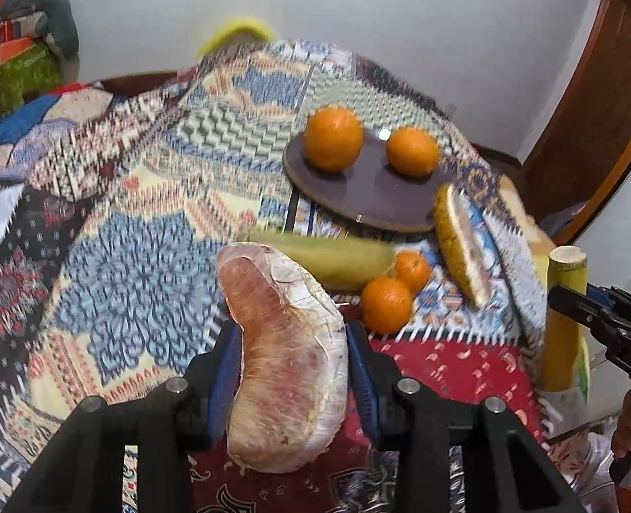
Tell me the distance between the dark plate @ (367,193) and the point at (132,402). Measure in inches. 10.6 in
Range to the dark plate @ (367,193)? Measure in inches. 11.5 in
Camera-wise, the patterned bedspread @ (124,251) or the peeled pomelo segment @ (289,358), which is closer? The peeled pomelo segment
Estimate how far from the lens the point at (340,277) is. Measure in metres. 0.198 m
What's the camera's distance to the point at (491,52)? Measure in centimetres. 121.9 cm
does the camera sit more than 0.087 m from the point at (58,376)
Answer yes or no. Yes
